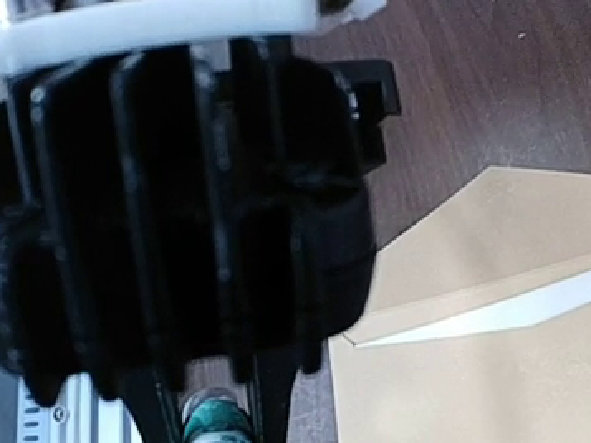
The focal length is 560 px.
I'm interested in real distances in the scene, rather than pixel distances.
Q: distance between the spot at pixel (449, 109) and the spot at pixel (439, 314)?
12.7 cm

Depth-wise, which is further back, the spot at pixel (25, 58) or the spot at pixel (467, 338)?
the spot at pixel (467, 338)

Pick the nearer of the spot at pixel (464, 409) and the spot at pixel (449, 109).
the spot at pixel (464, 409)

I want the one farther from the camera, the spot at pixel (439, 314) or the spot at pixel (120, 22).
the spot at pixel (439, 314)

